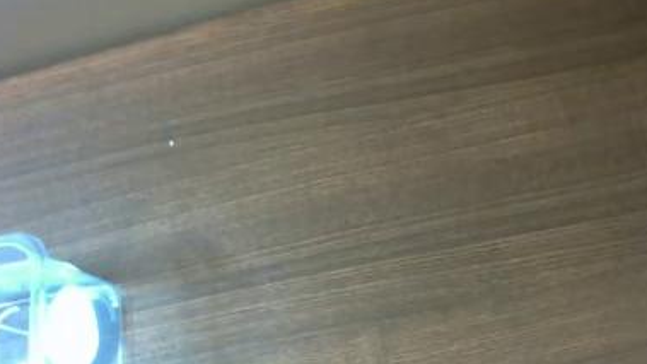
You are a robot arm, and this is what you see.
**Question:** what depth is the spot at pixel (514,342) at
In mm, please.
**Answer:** 348mm

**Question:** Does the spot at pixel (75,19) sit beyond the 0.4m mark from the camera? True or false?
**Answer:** true

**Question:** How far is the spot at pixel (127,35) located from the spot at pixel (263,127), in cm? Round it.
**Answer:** 16cm

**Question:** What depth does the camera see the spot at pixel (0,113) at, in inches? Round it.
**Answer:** 20in

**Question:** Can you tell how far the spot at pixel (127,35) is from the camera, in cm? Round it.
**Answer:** 51cm

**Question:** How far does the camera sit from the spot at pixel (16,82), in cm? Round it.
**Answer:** 52cm

